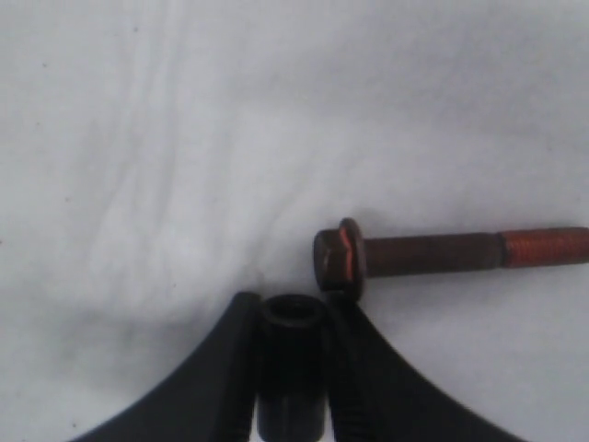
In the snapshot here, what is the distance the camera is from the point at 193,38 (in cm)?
11.5

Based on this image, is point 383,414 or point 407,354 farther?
point 407,354

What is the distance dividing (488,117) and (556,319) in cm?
6.5

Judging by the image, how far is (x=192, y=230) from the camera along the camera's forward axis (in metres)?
0.124

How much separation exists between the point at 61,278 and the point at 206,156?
0.171 feet

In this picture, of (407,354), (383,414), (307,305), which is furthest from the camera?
(407,354)

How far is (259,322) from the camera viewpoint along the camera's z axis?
0.104 m

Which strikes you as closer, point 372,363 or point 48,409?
point 372,363

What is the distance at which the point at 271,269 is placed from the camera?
127mm

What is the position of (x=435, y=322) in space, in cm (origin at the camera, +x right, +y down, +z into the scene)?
(4.1, 3.6, 13.4)

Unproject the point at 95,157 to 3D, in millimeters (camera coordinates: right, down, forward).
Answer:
(-52, -11, 119)

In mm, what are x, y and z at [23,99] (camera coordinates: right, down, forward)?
(-69, -25, 115)

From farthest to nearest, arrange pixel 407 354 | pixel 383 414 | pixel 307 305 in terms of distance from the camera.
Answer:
pixel 407 354
pixel 307 305
pixel 383 414

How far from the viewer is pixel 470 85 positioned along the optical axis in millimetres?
122

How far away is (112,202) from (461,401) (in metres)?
0.118

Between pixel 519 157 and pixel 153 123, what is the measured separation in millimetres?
100

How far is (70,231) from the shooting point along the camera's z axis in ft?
0.399

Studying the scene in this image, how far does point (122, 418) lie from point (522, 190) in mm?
114

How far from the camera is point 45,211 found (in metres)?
0.120

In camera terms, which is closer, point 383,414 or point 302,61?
point 383,414

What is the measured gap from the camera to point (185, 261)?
12.5cm

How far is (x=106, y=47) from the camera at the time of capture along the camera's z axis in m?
0.114

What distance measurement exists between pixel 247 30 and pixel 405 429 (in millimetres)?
96
